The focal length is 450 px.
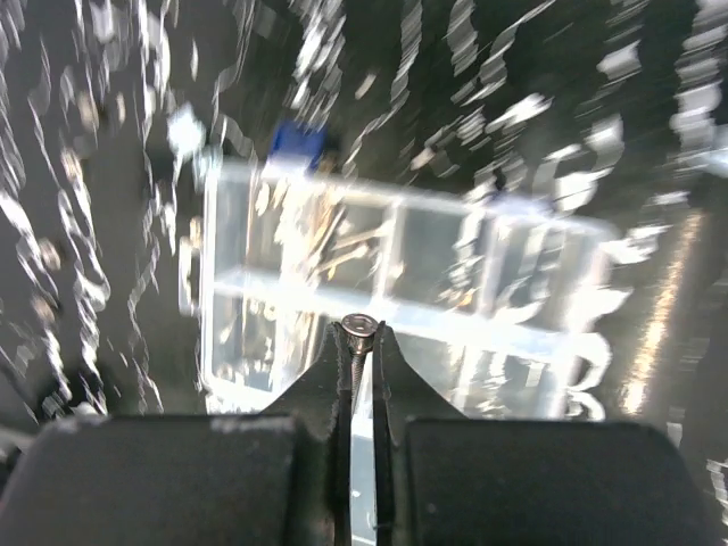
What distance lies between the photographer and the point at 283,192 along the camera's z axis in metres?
0.259

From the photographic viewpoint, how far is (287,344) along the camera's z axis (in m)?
0.289

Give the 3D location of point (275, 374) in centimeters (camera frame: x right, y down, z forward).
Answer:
(-6.2, 6.5, 29.7)

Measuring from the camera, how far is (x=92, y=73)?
0.268m

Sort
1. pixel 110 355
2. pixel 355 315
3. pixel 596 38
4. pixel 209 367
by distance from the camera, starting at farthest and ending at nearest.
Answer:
pixel 110 355 > pixel 209 367 > pixel 596 38 > pixel 355 315

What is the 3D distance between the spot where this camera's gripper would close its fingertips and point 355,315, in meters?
0.007

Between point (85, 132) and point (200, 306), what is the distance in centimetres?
13.2

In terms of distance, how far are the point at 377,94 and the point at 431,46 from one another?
0.118 ft

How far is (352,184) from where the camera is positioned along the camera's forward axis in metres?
0.250

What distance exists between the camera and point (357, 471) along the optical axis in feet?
0.982

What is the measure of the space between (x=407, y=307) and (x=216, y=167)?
0.457ft

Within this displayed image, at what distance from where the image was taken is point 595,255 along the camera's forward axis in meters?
0.232

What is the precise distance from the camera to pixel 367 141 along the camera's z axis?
0.243 metres

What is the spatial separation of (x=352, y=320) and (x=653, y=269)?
0.174 metres

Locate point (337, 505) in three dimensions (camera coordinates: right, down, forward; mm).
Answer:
(-4, 32, 62)

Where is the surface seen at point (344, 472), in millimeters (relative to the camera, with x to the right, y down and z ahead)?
(-4, 32, 72)

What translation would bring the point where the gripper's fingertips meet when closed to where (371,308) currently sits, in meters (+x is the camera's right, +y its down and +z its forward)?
(0.003, -0.001, 0.116)

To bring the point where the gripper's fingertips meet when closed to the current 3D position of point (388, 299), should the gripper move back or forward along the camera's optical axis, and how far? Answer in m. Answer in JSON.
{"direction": "forward", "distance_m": 0.114}

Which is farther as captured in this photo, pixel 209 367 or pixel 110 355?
pixel 110 355

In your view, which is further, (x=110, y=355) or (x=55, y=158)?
(x=110, y=355)

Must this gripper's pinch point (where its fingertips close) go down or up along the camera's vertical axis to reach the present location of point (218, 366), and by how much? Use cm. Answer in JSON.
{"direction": "down", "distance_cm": 4.1}

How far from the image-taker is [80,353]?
333 mm

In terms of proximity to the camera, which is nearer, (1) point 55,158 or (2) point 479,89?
(2) point 479,89

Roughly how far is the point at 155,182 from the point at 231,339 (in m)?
0.111

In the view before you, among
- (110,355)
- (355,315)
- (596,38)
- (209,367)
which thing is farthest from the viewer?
(110,355)

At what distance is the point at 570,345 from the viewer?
9.75 inches

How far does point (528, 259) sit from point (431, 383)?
9.4cm
